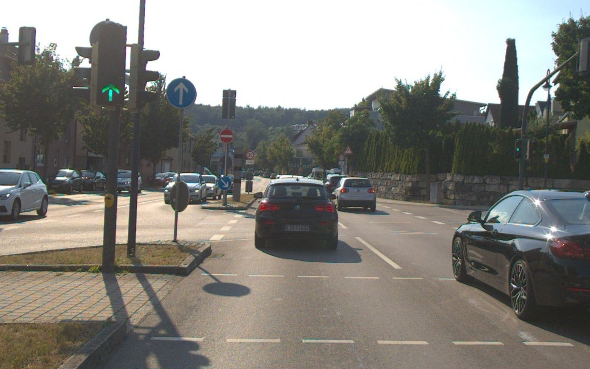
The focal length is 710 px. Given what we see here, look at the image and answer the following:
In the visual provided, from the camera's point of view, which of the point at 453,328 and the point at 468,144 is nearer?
the point at 453,328

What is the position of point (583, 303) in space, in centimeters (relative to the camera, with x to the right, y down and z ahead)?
(272, 106, 672)

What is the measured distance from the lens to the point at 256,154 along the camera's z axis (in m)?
50.4

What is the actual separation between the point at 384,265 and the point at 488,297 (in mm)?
3357

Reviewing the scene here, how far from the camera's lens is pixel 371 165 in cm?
5964

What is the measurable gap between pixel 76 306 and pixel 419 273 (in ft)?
17.9

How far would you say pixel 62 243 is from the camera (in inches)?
605

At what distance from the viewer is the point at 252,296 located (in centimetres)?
884

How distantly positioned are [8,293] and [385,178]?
153 feet

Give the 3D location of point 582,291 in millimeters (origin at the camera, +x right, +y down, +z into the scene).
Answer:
(2728, 967, 6761)

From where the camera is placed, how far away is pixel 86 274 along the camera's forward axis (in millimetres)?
10279

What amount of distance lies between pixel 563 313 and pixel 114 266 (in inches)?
250

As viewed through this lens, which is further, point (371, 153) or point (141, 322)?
point (371, 153)

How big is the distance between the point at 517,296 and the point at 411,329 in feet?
7.17

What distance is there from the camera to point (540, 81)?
106ft

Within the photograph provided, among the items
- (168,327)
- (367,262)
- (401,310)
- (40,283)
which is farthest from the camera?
(367,262)

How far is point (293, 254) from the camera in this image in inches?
541

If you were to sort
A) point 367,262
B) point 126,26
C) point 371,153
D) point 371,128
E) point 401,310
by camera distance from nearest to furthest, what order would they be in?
1. point 401,310
2. point 126,26
3. point 367,262
4. point 371,153
5. point 371,128

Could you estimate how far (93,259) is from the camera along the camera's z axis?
452 inches

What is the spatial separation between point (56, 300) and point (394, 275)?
5020 millimetres

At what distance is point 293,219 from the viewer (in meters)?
13.9

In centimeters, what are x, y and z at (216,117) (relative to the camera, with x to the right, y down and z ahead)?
(-339, -276, 3077)

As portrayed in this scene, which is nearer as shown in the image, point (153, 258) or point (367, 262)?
point (153, 258)
